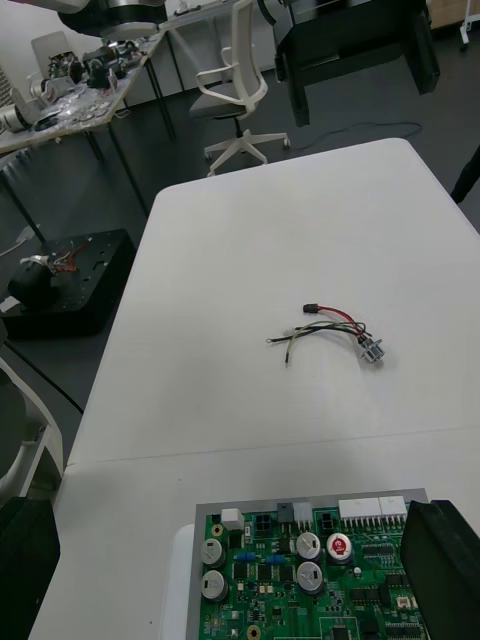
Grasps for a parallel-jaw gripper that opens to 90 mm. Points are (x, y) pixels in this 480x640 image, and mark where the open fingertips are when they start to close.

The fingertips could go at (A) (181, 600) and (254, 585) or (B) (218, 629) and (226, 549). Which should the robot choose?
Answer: A

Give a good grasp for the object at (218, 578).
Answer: [[185, 585], [249, 586]]

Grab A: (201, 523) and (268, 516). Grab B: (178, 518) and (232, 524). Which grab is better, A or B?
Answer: A

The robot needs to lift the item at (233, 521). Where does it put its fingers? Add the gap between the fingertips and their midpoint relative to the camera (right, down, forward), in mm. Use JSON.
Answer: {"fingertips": [[222, 488], [246, 553]], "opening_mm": 55, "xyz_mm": [0, 166, 326]}

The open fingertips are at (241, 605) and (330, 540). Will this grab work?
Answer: No

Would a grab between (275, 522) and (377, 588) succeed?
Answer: Yes

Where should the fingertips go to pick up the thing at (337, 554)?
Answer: [[294, 523], [346, 586]]

